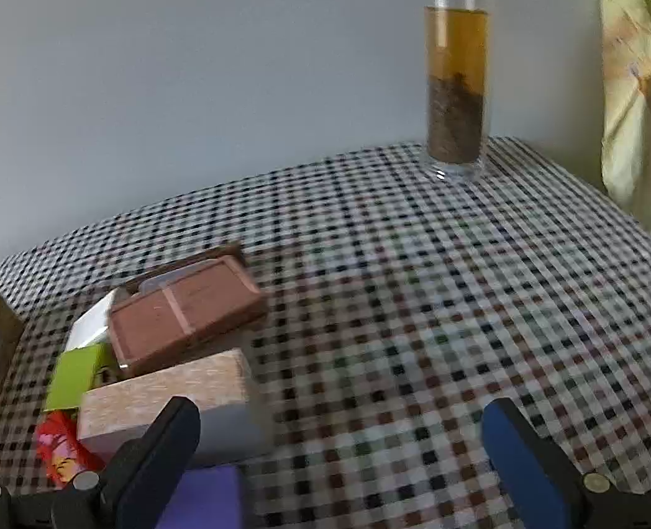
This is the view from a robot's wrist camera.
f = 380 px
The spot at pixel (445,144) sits 0.303 metres from the camera.
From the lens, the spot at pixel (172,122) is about 0.322 metres away.
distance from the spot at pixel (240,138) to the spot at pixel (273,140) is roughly 0.033 metres
